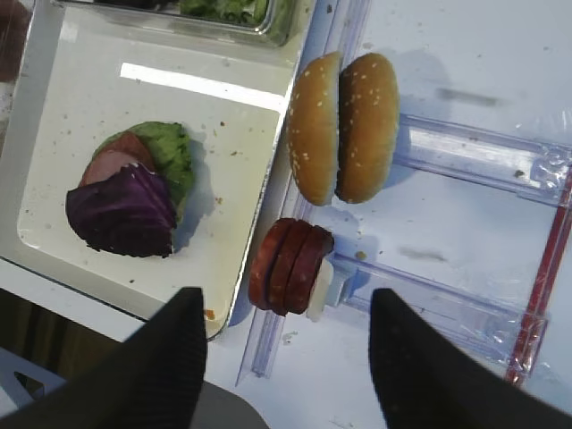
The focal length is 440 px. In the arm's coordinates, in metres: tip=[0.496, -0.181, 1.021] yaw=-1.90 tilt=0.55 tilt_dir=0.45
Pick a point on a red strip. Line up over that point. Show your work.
Red strip: pixel (523, 357)
Going straight down, the gripper lands at: (400, 250)
Offset right in the picture ≈ 0.077 m
Offset up in the picture ≈ -0.065 m
Picture right, in the arm's axes = (cos(yaw), sin(yaw)) = (cos(-1.90), sin(-1.90)) = (-0.323, -0.946)
Picture up, in the arm's axes = (-sin(yaw), cos(yaw)) = (0.946, -0.323)
Move = offset right × picture right + offset up × picture up = 0.077 × (-0.323, -0.946) + (-0.065) × (0.946, -0.323) = (-0.086, -0.052) m
Goal = tip + move = (0.496, -0.181) + (-0.086, -0.052) = (0.410, -0.233) m
Distance to move = √((-0.086)² + (-0.052)²) = 0.100 m
Lined up to begin with (within 0.02 m)? 0.100 ≥ 0.02, so no
